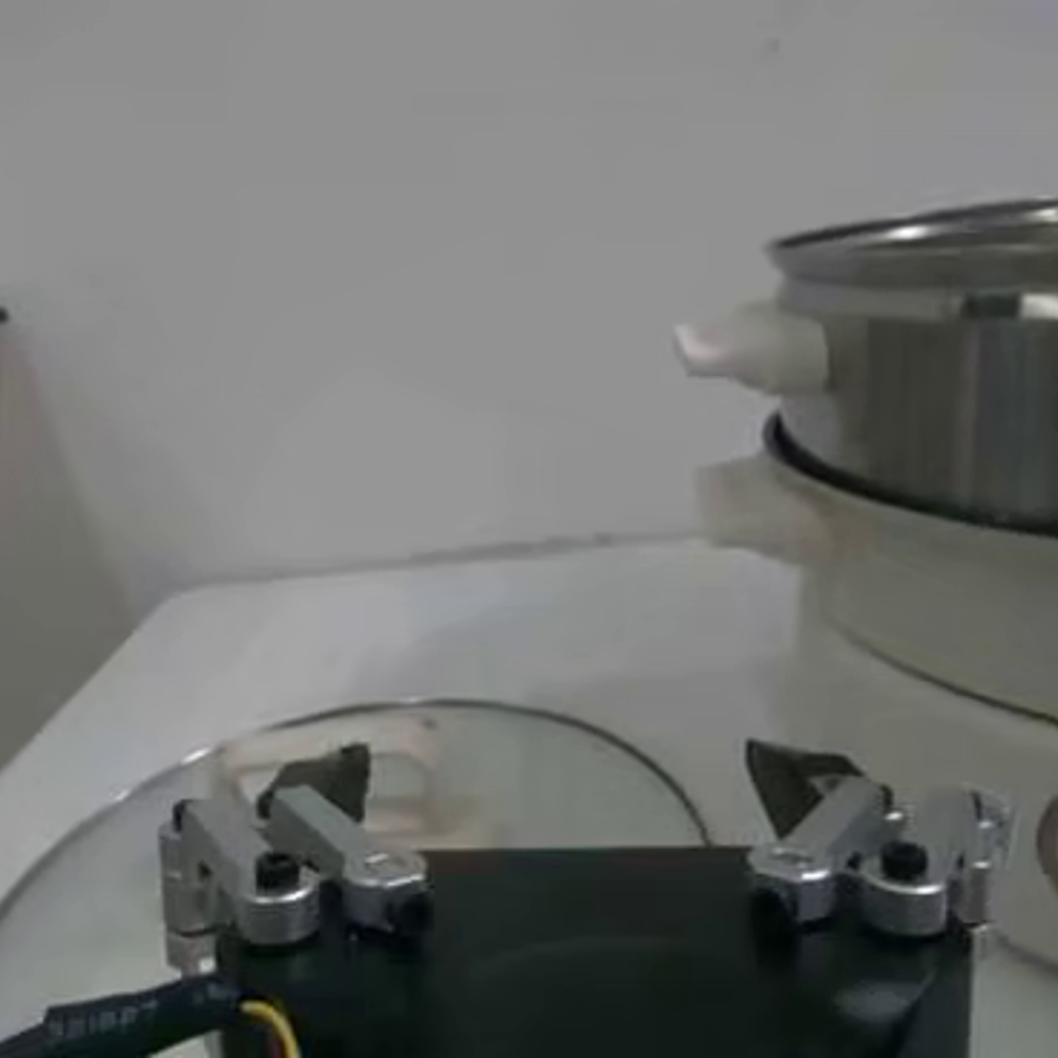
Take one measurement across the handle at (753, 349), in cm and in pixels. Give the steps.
True span ≈ 4.9 cm
Opposite edges: (677, 349), (826, 349)
Span in the image = 826 - 677 = 149 px
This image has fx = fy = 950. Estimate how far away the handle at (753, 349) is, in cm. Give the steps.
Distance = focal length * true span / span in the image = 950 * 4.9 / 149 = 31.2 cm
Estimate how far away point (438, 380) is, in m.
0.677
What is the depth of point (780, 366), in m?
0.305
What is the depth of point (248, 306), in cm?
66.4
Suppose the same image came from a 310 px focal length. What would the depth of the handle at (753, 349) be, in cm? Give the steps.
Distance = focal length * true span / span in the image = 310 * 4.9 / 149 = 10.2 cm
